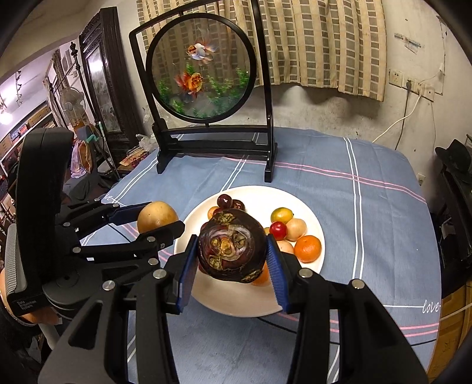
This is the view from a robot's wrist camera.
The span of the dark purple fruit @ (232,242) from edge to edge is 4.1 cm.
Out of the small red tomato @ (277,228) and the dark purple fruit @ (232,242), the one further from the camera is the small red tomato.
